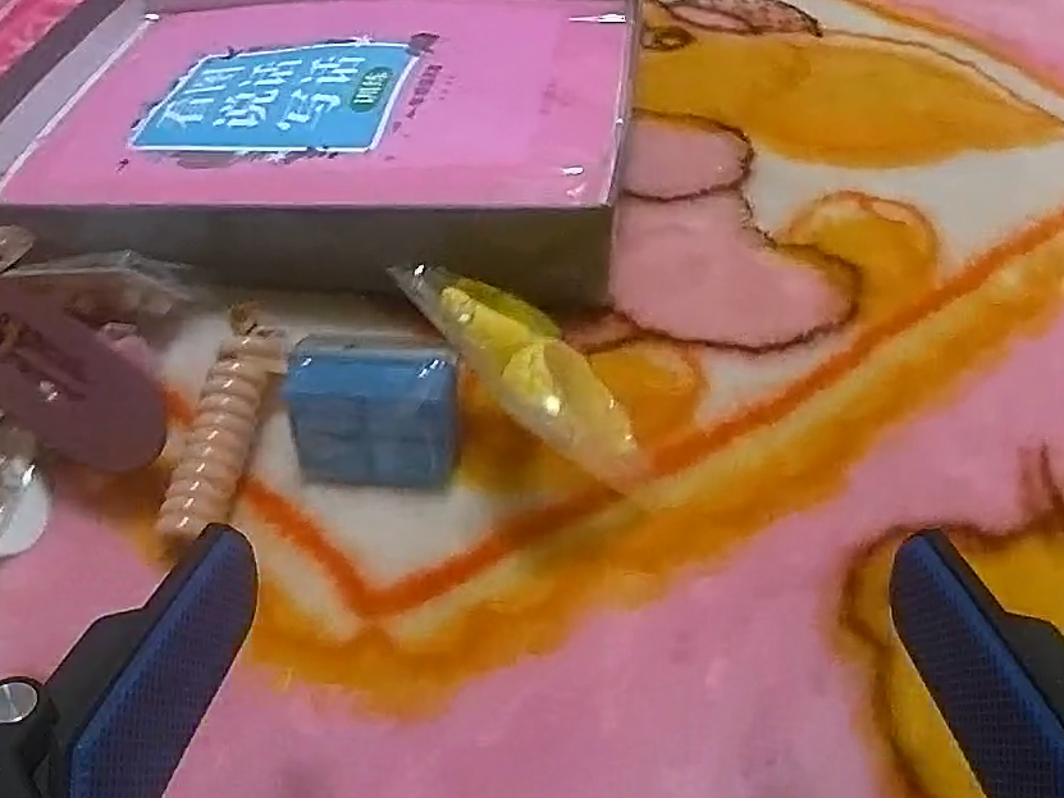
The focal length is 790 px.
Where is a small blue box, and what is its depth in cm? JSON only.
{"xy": [370, 405], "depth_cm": 18.5}
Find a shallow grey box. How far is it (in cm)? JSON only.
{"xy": [548, 255], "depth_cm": 23.0}
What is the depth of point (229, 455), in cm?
19.2
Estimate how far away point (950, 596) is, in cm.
9.0
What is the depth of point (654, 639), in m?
0.17
